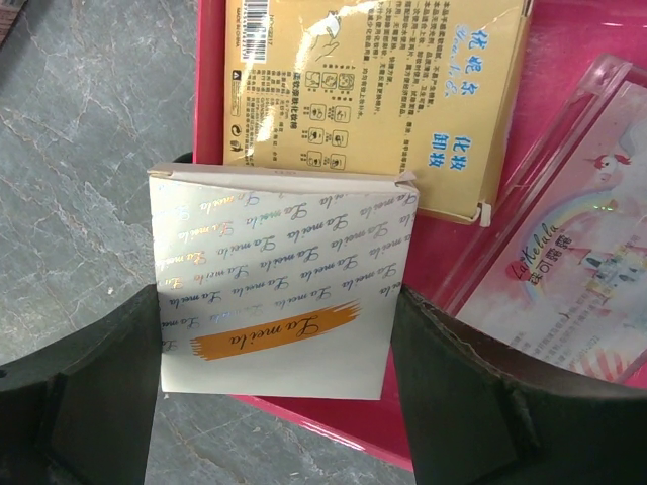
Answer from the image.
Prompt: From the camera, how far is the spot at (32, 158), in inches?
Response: It's roughly 8.2 inches from the lens.

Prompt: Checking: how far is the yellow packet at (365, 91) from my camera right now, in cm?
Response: Depth: 12.9 centimeters.

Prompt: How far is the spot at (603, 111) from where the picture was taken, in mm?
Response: 131 millimeters.

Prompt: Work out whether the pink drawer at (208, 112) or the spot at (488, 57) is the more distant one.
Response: Probably the pink drawer at (208, 112).

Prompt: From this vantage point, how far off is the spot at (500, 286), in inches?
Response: That's 5.9 inches.

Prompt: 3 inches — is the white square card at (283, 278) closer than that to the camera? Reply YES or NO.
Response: NO

